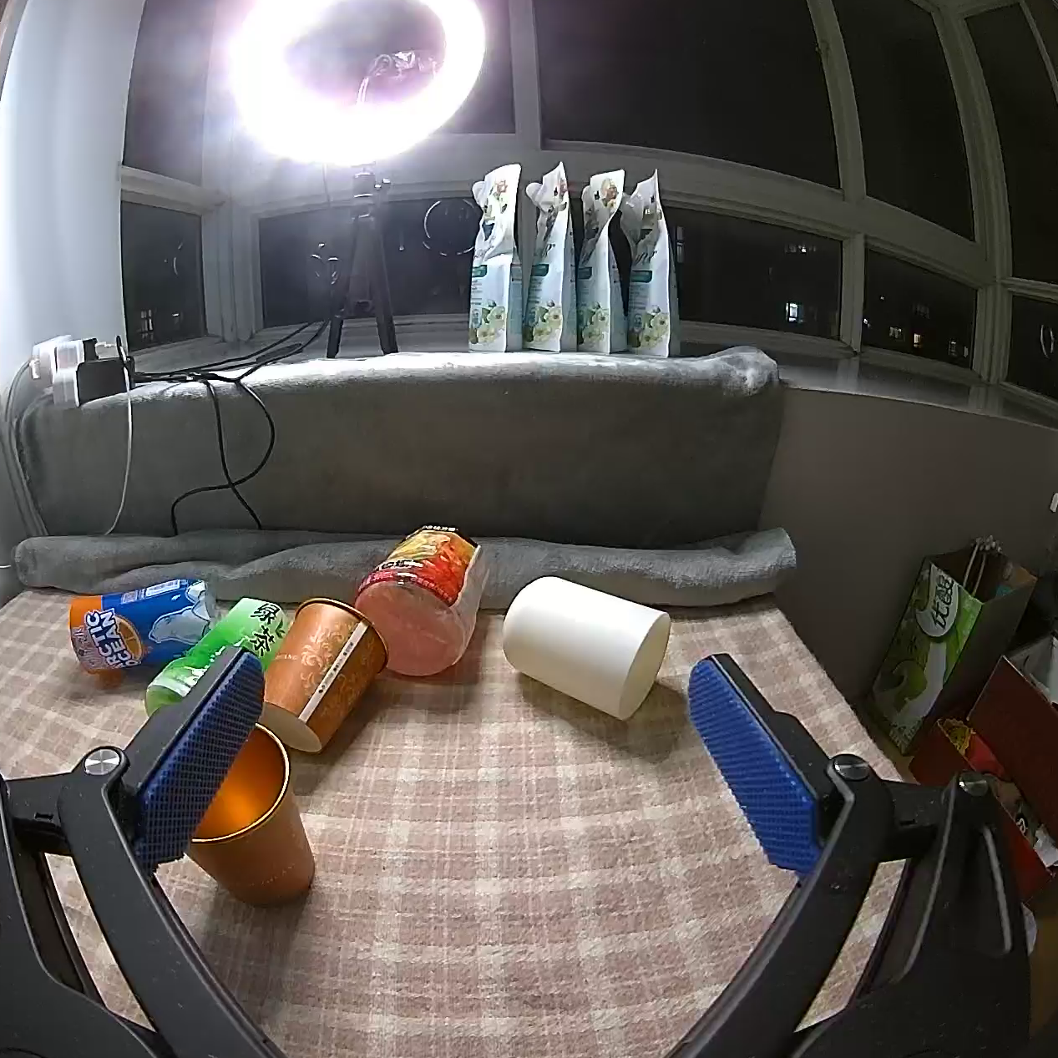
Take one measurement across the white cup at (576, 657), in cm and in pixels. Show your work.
Physical size ≈ 6.9 cm
Endpoints: (564, 693), (601, 592)
Apparent size = √((601 - 564)² + (693 - 592)²) = 108 px
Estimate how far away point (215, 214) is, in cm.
96.5
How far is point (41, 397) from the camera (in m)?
0.45
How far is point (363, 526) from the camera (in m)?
0.47
